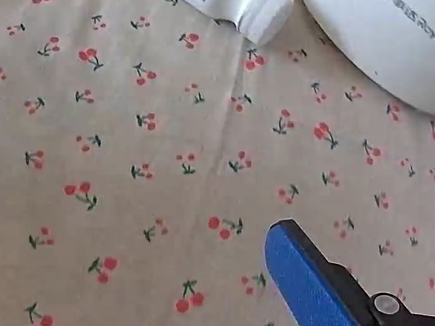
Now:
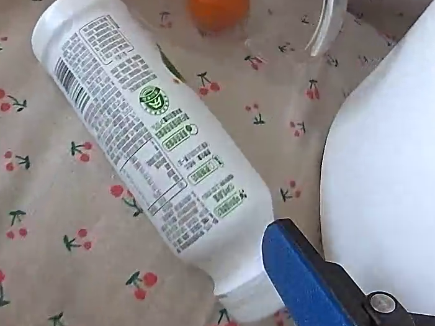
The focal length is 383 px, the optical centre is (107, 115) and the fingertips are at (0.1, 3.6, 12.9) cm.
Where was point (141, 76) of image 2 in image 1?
out of view
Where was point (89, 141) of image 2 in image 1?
out of view
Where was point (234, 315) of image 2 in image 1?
[255, 39]
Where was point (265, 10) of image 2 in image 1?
out of view
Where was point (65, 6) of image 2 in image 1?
out of view
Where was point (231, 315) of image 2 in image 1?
[253, 42]
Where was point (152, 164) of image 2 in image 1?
out of view
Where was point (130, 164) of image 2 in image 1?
out of view
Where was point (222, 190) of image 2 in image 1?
out of view
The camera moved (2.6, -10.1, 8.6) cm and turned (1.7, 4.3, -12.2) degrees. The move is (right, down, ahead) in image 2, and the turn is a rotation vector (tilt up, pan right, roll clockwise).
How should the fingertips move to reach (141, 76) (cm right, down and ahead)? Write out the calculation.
Match in image 1: out of view, so can't triangulate
Estimated depth ≈ 14.3 cm
Right of the camera = (x - centre x) × depth / focal length = (141 - 107) × 14.3 / 383 = 1.3 cm
Down from the camera = (y - centre y) × depth / focal length = (76 - 115) × 14.3 / 383 = -1.5 cm
From the fingertips = (right, down, depth) - fingertips = (1.3, -1.5, 14.3) - (0.1, 3.6, 12.9) = (1.2, -5.1, 1.4) cm
Between the fingers? no
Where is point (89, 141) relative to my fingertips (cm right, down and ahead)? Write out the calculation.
Match in image 1: out of view, so can't triangulate
Estimated depth ≈ 17.8 cm
Right of the camera = (x - centre x) × depth / focal length = (89 - 107) × 17.8 / 383 = -0.8 cm
Down from the camera = (y - centre y) × depth / focal length = (141 - 115) × 17.8 / 383 = 1.2 cm
From the fingertips = (right, down, depth) - fingertips = (-0.8, 1.2, 17.8) - (0.1, 3.6, 12.9) = (-0.9, -2.4, 4.9) cm
Between the fingers? no
